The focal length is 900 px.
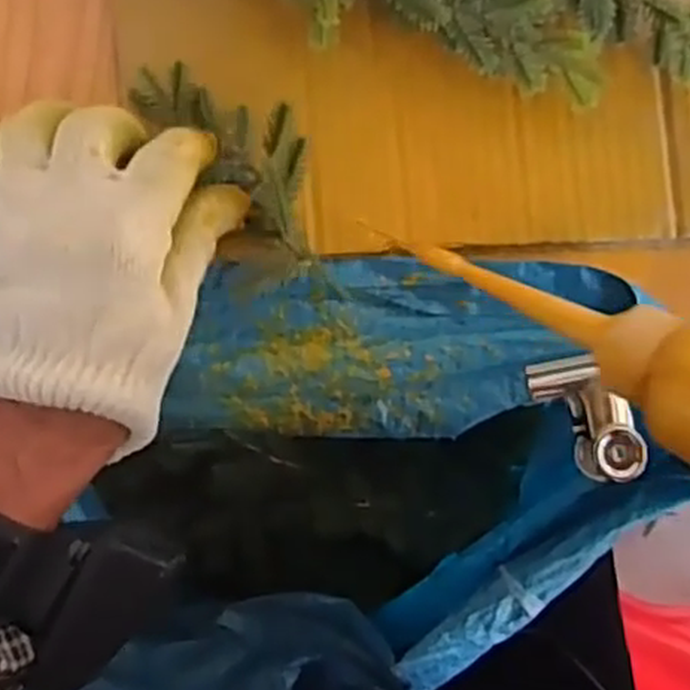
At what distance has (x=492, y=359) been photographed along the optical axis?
0.368 metres

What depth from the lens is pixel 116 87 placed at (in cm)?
37.6

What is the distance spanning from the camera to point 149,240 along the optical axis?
309mm

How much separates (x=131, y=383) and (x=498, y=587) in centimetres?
23.2

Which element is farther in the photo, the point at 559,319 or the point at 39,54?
the point at 39,54

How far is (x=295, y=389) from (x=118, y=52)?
16.0 cm

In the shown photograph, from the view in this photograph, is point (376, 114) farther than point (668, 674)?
No

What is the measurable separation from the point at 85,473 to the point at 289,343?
9.5 centimetres

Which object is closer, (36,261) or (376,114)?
(36,261)

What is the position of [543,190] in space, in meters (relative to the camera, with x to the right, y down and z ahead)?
(0.084, -0.065, 0.385)

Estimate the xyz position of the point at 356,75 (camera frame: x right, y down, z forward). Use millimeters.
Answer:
(5, -114, 384)

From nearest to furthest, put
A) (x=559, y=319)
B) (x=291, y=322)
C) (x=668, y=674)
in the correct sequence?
(x=559, y=319) < (x=291, y=322) < (x=668, y=674)

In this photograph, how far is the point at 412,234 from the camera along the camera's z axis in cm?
37.6

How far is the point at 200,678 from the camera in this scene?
493mm

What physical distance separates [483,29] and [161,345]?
0.179 metres

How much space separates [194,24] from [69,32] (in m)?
0.054

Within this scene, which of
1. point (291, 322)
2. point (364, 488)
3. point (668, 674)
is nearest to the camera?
point (291, 322)

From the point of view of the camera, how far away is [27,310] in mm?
302

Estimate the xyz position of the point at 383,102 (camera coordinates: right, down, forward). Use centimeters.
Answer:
(1.6, -10.3, 38.3)

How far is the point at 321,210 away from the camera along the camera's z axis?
375 millimetres

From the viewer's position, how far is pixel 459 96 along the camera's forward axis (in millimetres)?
385

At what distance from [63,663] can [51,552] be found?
0.141 feet

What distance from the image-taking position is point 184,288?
13.11 inches
